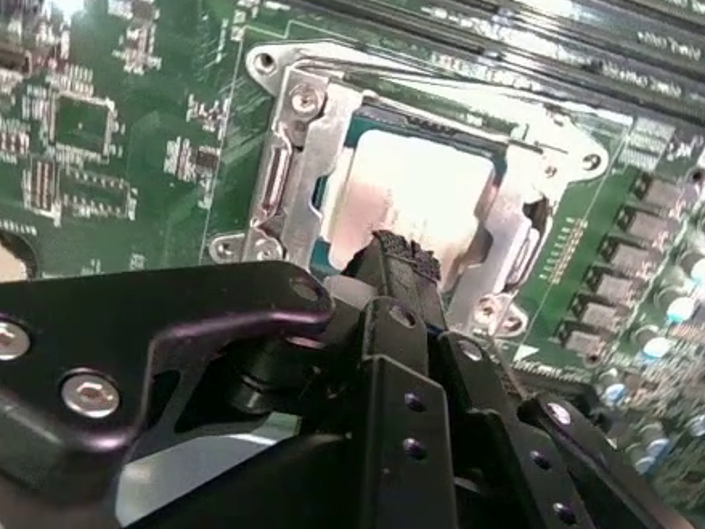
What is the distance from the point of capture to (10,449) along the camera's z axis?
0.06 metres

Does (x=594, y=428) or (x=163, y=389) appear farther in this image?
(x=594, y=428)

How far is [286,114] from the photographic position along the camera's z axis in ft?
0.56

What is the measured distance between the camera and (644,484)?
0.347ft

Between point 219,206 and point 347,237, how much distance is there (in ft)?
0.13

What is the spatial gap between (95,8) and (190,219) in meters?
0.06

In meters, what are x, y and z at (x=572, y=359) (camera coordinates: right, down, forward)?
(0.074, 0.032, 0.212)

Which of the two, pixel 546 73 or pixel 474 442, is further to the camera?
pixel 546 73

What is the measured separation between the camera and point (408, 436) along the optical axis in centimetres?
8.2

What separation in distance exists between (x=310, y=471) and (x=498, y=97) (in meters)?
0.13

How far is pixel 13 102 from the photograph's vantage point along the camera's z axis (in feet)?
0.57

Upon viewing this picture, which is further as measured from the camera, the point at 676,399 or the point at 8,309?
the point at 676,399

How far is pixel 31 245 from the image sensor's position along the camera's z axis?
194 millimetres

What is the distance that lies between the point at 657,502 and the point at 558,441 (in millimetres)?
18

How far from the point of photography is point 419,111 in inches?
6.84

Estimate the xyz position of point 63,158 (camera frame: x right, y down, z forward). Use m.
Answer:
(-0.082, -0.030, 0.182)

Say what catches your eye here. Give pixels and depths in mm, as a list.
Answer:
- cpu [405, 192]: 178 mm

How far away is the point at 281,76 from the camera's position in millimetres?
170
